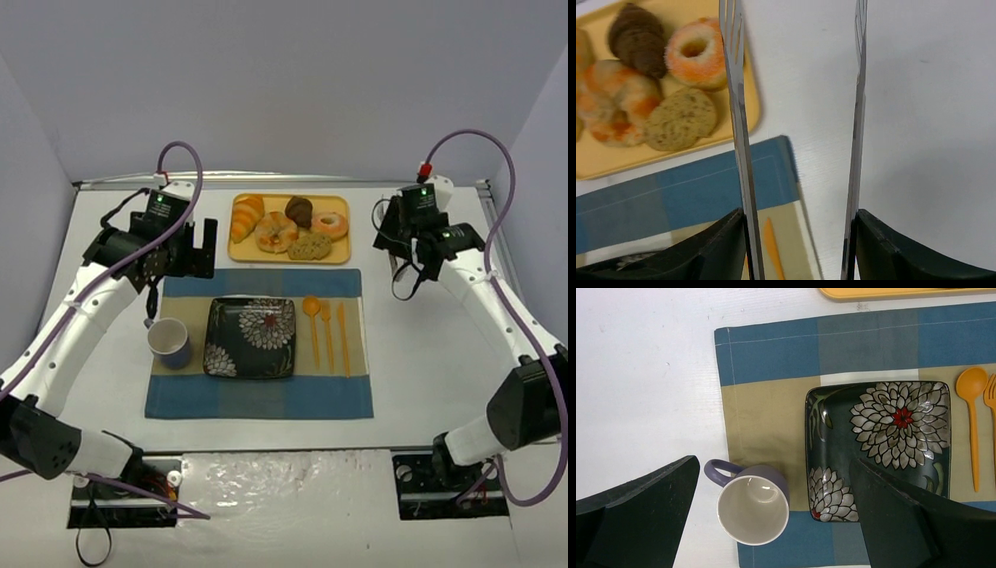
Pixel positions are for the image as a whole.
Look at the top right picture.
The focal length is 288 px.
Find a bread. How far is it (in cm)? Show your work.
Location: (682, 120)
Endpoints: (664, 98), (694, 145)
Size in pixels = √((694 - 664)² + (145 - 98)²) = 56 px
Physical size ≈ 6.5 cm
Distance from the camera = focal length × physical size / size in pixels = 288 × 6.5 / 56 = 33.4 cm
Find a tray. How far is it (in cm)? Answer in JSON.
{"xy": [642, 156], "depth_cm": 38.6}
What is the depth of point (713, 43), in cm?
32.8
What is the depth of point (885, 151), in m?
0.328
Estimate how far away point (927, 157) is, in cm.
31.9
